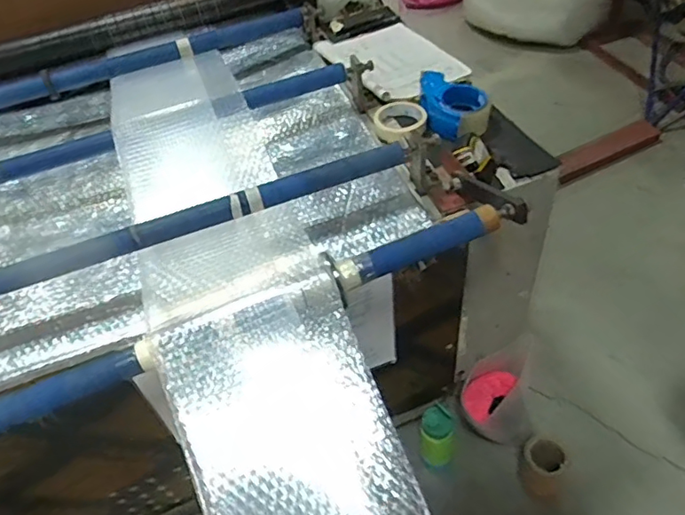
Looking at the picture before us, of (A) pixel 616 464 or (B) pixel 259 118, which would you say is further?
(A) pixel 616 464

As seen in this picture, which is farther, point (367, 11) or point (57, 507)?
point (367, 11)

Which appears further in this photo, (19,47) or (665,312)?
(665,312)

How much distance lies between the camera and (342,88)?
1089mm

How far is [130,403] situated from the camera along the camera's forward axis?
874mm

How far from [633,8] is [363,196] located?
213.0cm

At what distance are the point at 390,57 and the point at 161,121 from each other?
0.508 m

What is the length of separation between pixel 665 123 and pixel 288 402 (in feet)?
7.108

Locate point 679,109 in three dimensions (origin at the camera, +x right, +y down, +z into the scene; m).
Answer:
(1.317, -0.578, 2.150)

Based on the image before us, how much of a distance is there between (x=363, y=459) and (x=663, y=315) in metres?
1.297

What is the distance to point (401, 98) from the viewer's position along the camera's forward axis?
41.24 inches

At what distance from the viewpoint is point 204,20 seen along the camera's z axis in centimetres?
124.9

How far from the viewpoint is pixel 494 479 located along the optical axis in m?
1.284

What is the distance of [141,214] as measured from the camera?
0.833m

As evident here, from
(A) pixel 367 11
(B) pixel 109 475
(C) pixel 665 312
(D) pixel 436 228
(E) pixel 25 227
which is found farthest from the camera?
(C) pixel 665 312

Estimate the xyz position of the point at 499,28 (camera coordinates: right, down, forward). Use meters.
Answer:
(0.710, -1.037, 2.495)

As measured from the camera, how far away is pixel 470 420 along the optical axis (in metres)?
1.288

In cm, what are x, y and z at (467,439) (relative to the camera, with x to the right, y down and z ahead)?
(29.8, 43.4, 131.6)

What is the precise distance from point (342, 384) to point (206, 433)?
0.520 feet

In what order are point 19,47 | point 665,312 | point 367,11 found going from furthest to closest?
point 665,312, point 367,11, point 19,47

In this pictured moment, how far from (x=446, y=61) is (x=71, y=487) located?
3.593ft

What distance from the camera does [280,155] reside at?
38.97 inches

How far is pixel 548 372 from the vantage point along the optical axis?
1.454 metres
